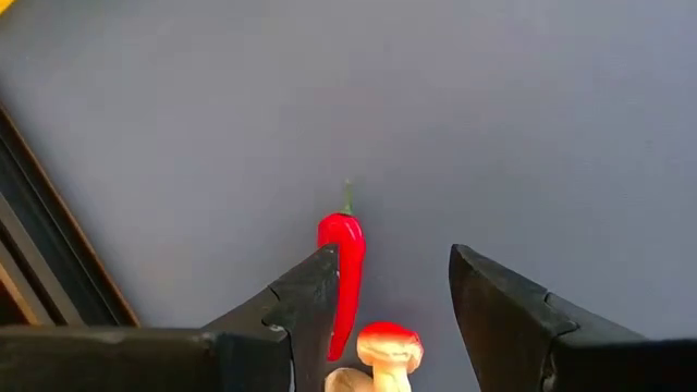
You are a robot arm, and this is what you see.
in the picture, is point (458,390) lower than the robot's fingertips Yes.
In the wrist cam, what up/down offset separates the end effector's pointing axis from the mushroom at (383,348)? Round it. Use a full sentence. In the eye-in-hand camera, the up/down gap between the gripper's aim and the mushroom at (383,348) is 4cm down.
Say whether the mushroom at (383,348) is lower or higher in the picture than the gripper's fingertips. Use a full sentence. In the picture, the mushroom at (383,348) appears lower than the gripper's fingertips.
